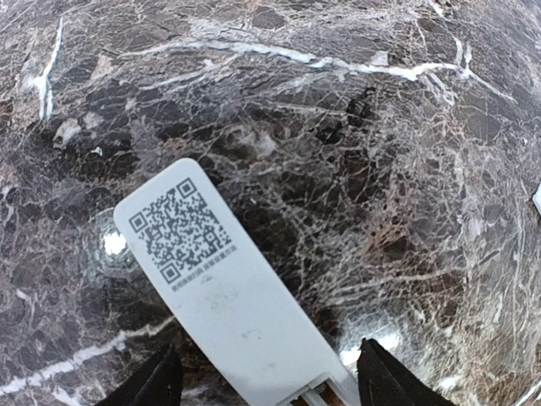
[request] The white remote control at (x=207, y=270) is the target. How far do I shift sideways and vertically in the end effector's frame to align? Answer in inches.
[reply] left by 0.8 inches / up by 1.3 inches
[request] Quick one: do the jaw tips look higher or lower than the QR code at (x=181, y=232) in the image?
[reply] lower
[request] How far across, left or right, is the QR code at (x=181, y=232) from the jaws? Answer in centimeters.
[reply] left by 2.9 centimeters
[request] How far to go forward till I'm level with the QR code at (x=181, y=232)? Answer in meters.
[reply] about 0.015 meters
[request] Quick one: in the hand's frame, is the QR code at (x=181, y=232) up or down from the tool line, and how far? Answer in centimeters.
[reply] up by 4.3 centimeters
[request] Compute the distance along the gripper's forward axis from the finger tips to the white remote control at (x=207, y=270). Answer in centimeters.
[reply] about 0.9 centimeters
